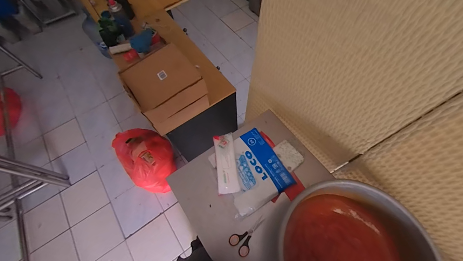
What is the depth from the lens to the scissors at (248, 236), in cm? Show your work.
Edges: (263, 215), (242, 257)
True size parallel to the image plane ≈ 15.1 cm
Size in pixels = √((263 - 242)² + (257 - 215)²) = 47 px
Focal length ≈ 200 px
Depth = focal length · true size / size in pixels = 200 · 15.1 / 47 = 64.3 cm
